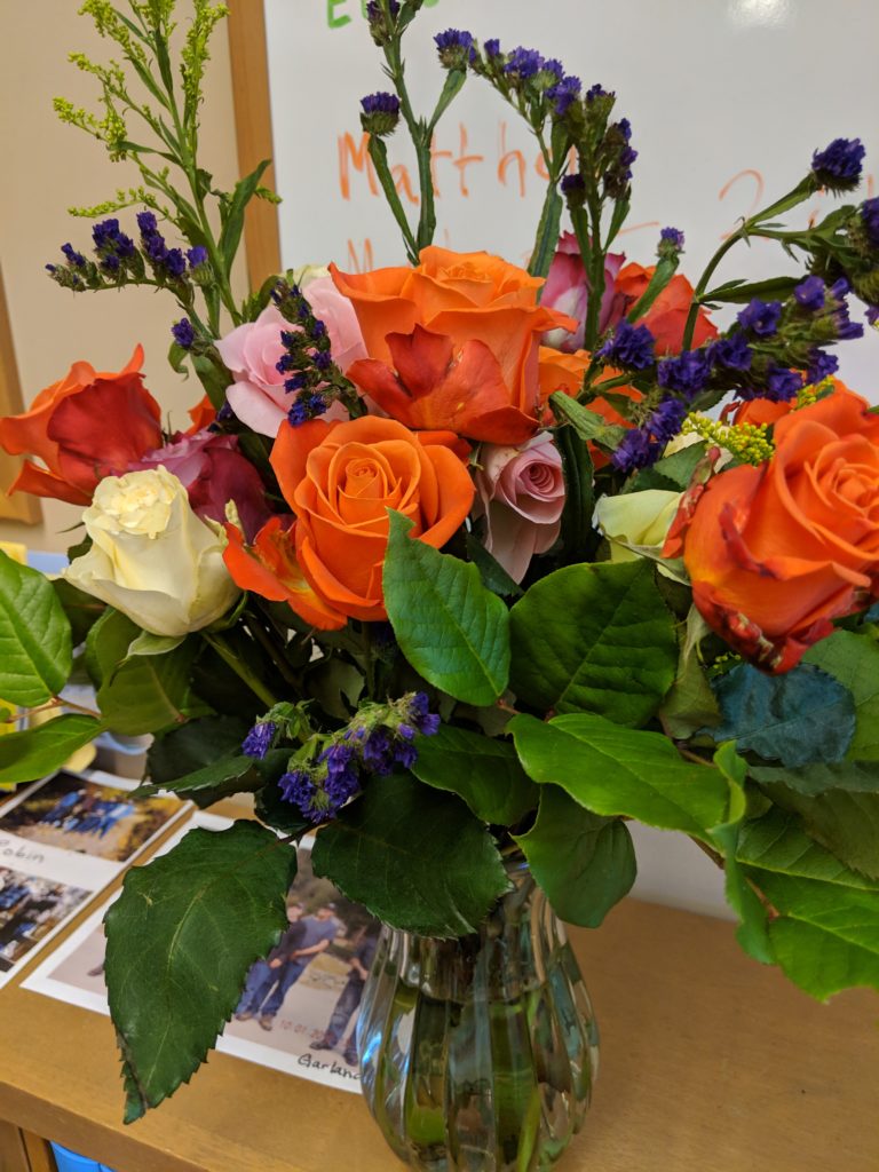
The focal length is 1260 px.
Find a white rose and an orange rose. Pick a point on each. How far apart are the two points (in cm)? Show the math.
White rose: pixel (153, 555), depth ≈ 39.8 cm
Orange rose: pixel (350, 514), depth ≈ 37.2 cm
Offset across the image ≈ 6.5 cm
Depth offset = 39.8 - 37.2 = 2.6 cm
Total distance = √(offset across the image² + depth offset²) = √(6.5² + 2.6²) = 7.0 cm
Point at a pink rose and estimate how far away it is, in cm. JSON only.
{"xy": [269, 348], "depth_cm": 40.5}
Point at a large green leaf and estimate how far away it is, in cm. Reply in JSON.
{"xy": [190, 950], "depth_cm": 38.4}
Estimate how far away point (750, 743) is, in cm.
37.0
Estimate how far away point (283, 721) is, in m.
0.381
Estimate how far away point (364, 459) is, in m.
0.378
